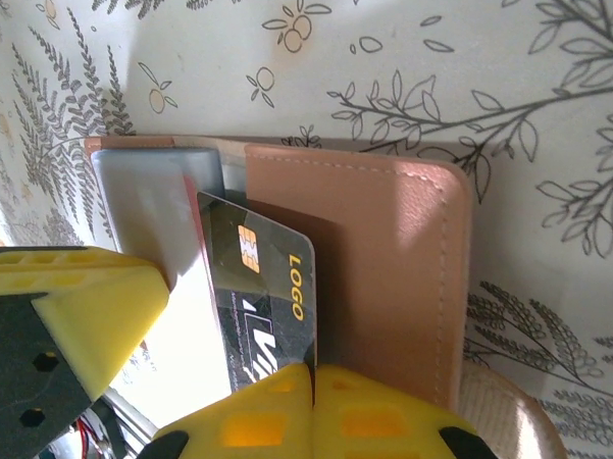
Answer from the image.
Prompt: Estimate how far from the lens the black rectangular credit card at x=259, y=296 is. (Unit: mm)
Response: Estimated at 103 mm.

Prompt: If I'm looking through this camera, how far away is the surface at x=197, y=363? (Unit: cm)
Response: The camera is 17.1 cm from the surface at x=197, y=363.

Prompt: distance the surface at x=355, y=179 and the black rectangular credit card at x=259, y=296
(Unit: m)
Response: I'd say 0.042 m.

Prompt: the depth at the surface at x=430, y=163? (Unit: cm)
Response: It's 6.9 cm away.

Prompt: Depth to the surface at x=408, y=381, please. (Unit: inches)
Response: Its depth is about 3.4 in.

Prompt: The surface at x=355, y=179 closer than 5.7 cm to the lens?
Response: no

